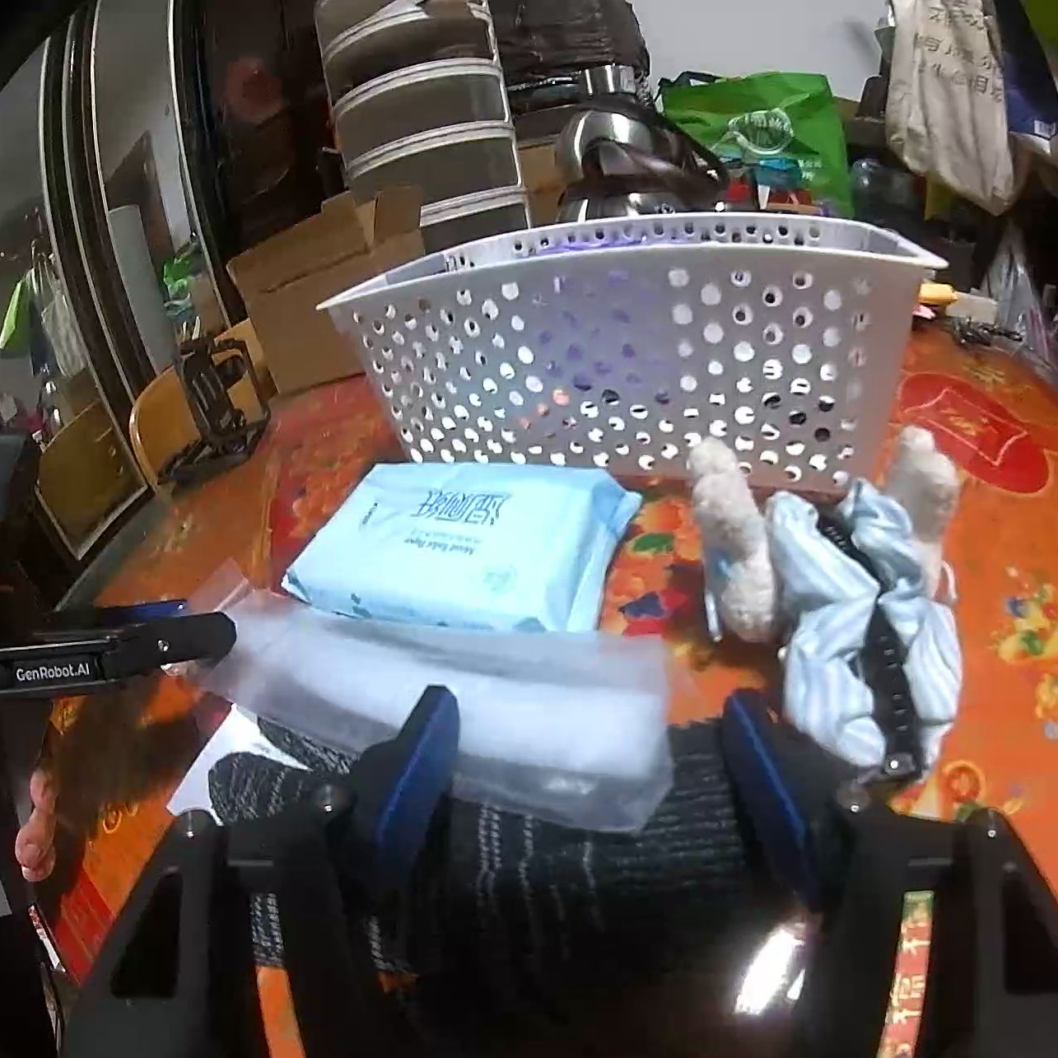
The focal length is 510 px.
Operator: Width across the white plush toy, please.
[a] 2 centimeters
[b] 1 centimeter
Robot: [a] 2 centimeters
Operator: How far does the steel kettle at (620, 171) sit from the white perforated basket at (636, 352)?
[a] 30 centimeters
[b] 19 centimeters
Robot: [a] 30 centimeters
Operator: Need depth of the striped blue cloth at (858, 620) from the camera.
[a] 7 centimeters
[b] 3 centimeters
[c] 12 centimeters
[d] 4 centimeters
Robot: [c] 12 centimeters
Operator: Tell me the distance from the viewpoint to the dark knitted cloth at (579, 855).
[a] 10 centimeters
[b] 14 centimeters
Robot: [a] 10 centimeters
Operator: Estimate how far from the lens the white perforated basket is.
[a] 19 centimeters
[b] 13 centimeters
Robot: [a] 19 centimeters
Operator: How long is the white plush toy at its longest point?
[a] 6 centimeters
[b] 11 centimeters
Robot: [a] 6 centimeters
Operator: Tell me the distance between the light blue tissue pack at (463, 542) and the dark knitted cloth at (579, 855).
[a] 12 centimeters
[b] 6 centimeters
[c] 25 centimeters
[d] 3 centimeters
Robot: [a] 12 centimeters
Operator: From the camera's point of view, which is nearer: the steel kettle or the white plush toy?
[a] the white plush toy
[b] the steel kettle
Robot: [a] the white plush toy
